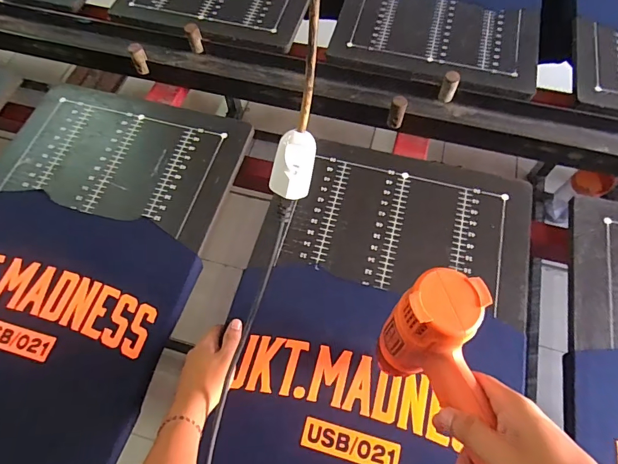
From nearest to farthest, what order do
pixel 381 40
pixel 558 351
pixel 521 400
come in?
pixel 521 400, pixel 558 351, pixel 381 40

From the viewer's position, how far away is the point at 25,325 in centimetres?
57.0

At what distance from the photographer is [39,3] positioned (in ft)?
2.865

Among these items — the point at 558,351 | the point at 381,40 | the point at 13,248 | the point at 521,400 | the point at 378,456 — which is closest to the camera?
the point at 521,400

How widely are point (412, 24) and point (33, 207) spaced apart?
2.638 feet

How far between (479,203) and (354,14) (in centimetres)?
49.2

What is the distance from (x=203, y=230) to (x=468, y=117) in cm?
50.8

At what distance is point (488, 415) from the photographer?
1.025 ft

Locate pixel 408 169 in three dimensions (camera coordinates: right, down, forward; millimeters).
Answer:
(169, -106, 680)

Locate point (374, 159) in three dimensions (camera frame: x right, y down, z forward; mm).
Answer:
(112, -125, 687)

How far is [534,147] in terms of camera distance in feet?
2.184

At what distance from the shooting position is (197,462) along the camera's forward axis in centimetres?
43.7

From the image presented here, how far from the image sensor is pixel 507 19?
0.839 m

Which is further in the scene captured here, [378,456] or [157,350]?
[157,350]

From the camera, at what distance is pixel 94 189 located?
665mm

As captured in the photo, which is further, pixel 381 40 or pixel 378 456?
pixel 381 40

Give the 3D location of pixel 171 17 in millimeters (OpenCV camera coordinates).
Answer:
(-288, -449, 839)

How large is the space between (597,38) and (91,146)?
997mm

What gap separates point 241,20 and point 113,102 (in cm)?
32.4

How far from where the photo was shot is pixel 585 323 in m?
0.558

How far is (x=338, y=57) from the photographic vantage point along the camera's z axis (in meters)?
0.779

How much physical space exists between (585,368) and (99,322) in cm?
66.9
